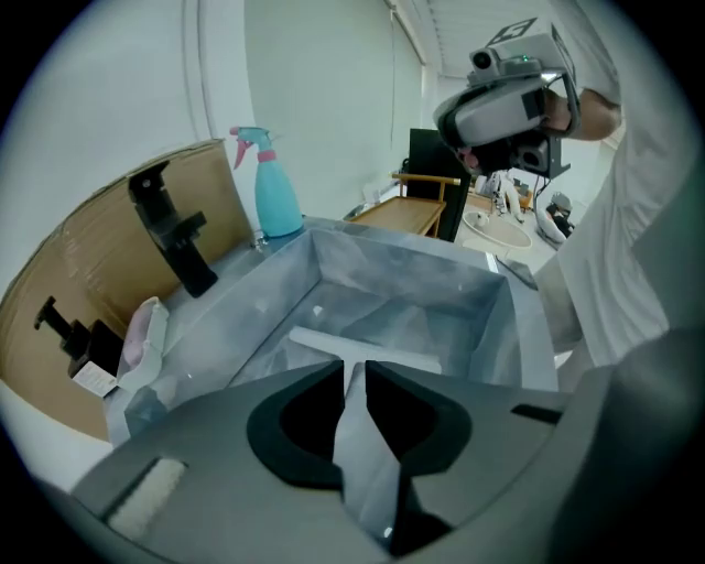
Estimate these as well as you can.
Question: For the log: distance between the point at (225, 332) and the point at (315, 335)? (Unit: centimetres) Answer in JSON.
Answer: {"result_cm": 13.9}

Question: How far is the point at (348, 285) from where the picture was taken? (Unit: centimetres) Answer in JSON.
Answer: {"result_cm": 36.0}

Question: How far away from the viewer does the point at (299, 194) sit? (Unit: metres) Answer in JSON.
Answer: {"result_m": 0.697}

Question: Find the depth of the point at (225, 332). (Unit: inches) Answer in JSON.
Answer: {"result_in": 7.9}

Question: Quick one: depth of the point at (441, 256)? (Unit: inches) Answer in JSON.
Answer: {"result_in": 8.7}

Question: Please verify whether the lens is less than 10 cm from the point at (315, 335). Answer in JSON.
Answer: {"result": false}

